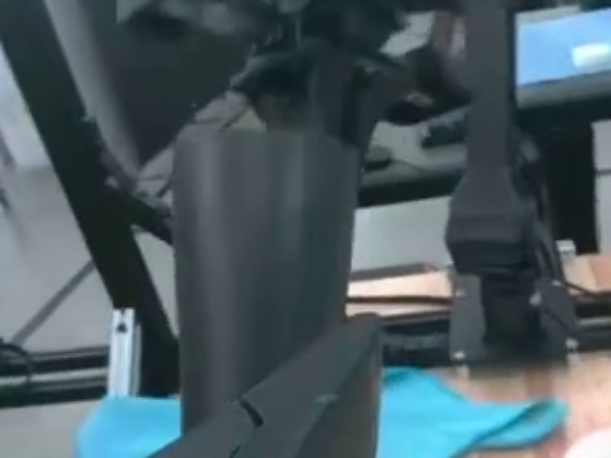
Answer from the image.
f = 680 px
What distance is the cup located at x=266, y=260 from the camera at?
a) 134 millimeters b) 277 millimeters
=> b
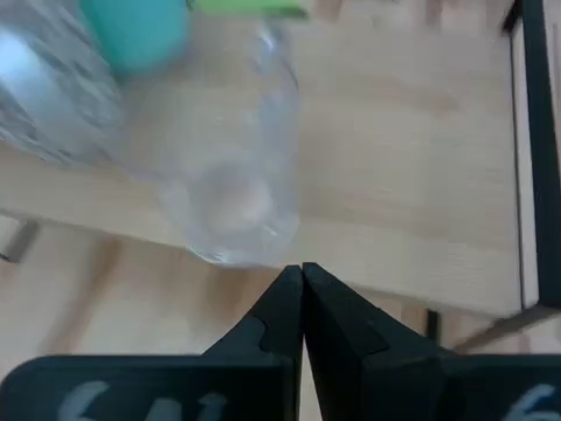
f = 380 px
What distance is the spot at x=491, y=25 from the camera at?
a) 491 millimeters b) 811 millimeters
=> a
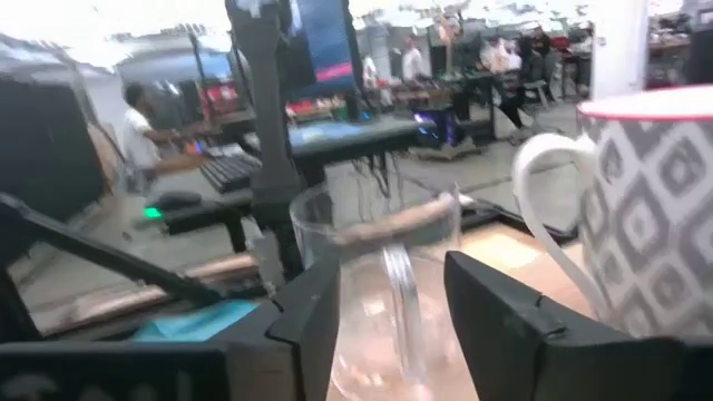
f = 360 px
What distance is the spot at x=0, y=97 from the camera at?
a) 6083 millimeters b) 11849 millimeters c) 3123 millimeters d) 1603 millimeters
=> c
